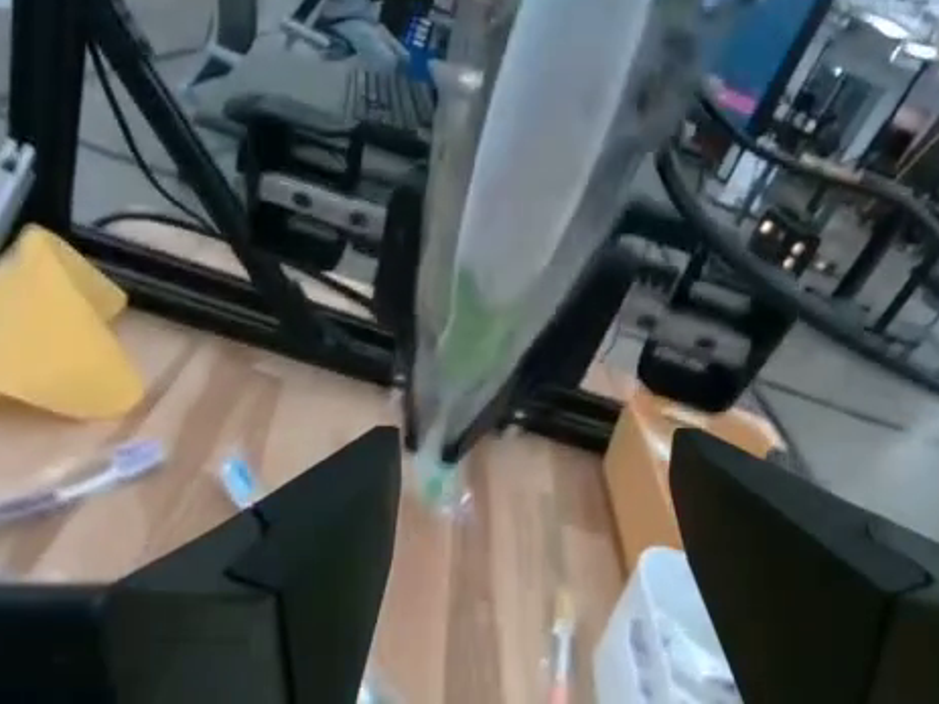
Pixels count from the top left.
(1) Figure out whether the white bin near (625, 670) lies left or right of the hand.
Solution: right
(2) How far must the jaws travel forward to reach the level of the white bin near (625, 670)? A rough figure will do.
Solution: 0.18 meters
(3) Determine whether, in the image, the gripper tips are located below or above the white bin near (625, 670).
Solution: above
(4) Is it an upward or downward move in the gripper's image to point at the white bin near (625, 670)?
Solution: down
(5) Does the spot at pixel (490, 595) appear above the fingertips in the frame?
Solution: no
